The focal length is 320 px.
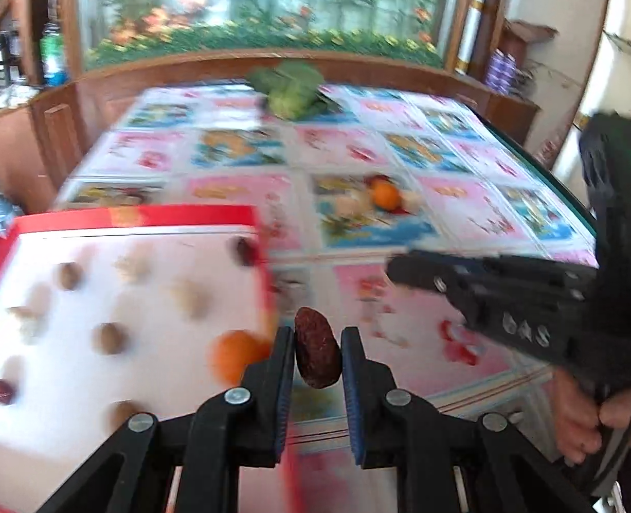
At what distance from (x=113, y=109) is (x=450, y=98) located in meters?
1.615

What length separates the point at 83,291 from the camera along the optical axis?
20.1 cm

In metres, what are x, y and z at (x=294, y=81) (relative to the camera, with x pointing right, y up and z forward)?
(-0.033, 0.280, 0.450)

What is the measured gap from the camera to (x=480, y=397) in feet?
0.618

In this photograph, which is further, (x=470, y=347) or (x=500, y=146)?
(x=500, y=146)

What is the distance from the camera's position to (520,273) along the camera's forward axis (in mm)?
154

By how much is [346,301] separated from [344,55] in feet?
4.302

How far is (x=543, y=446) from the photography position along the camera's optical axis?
0.155 metres

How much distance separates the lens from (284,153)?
0.403 meters

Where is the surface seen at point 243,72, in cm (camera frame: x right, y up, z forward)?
(-29.7, 75.9, 112.8)

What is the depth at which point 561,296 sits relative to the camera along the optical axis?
10.1cm

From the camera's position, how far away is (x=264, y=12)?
1033 mm

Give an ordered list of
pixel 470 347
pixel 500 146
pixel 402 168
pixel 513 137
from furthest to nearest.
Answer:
1. pixel 513 137
2. pixel 500 146
3. pixel 402 168
4. pixel 470 347

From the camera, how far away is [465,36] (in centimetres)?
122.9

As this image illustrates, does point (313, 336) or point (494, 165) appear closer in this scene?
point (313, 336)

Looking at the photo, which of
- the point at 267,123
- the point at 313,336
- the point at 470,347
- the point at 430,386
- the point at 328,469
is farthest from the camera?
the point at 267,123

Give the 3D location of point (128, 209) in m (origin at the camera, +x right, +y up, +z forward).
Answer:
(-0.164, 0.041, 0.242)

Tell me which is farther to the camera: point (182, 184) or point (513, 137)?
point (513, 137)

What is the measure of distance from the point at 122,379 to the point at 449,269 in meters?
0.203

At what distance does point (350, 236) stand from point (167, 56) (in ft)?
4.142

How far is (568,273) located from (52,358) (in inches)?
13.00

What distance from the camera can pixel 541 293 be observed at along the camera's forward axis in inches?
4.15

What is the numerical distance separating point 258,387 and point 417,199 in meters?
0.307
